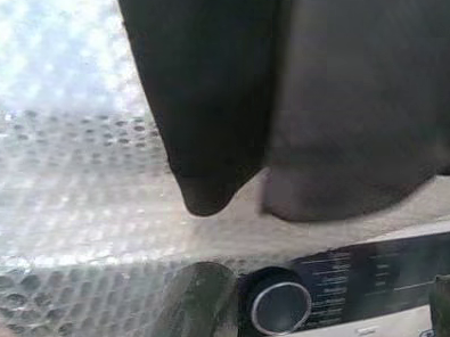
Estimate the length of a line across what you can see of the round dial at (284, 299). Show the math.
Real size ≈ 4.7 cm
Opposite edges: (252, 321), (303, 287)
Size in pixels = √((303 − 252)² + (321 − 287)²) = 61 px
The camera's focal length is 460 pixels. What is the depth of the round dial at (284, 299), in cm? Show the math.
Distance = focal length × real size / size in pixels = 460 × 4.7 / 61 = 35.4 cm
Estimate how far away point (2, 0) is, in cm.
14.9
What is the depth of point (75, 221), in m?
0.209
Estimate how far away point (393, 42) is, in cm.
16.2
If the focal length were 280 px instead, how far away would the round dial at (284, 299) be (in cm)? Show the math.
Distance = focal length × real size / size in pixels = 280 × 4.7 / 61 = 21.6 cm
